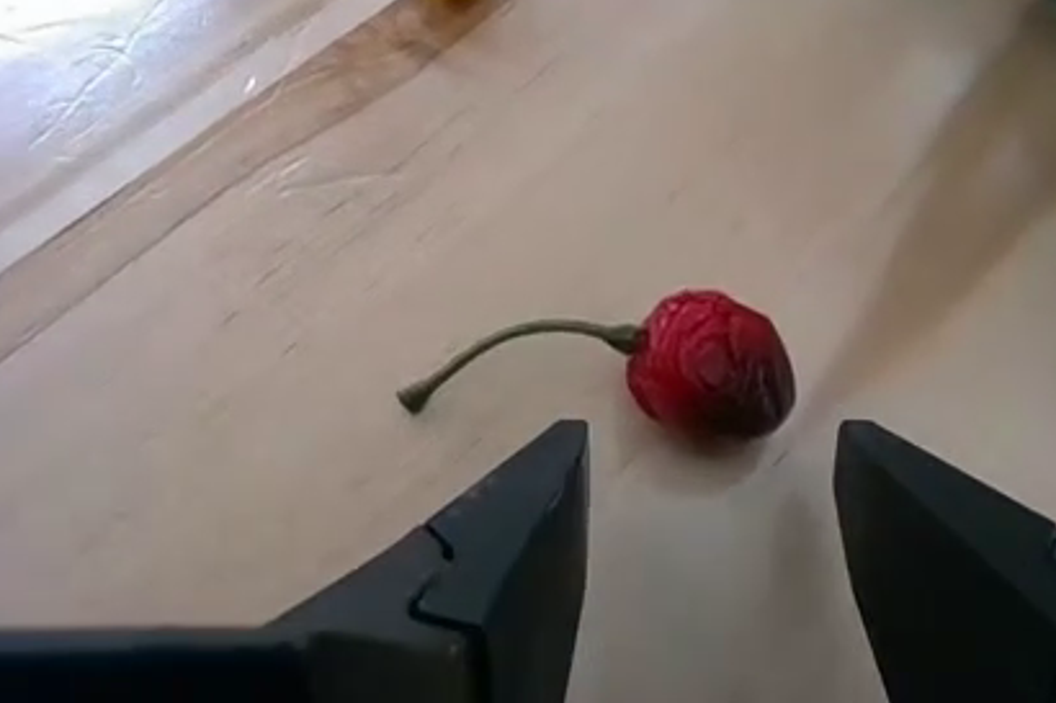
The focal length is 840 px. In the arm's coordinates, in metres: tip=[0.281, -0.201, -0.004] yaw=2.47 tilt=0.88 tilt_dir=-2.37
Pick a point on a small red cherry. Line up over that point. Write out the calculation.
Small red cherry: at (709, 364)
Going straight down, the gripper lands at: (710, 491)
Error right in the picture ≈ -0.004 m
Error up in the picture ≈ 0.013 m
Picture right, in the arm's axes = (cos(yaw), sin(yaw)) = (cos(2.47), sin(2.47)) = (-0.783, 0.622)
Picture up, in the arm's axes = (-sin(yaw), cos(yaw)) = (-0.622, -0.783)
Move = error right × picture right + error up × picture up = -0.004 × (-0.783, 0.622) + 0.013 × (-0.622, -0.783) = (-0.005, -0.013) m
New position = tip + move = (0.281, -0.201) + (-0.005, -0.013) = (0.276, -0.214) m
Distance to move = √((-0.005)² + (-0.013)²) = 0.014 m
Lined up before the move (within 0.02 m)? 0.014 < 0.02, so yes
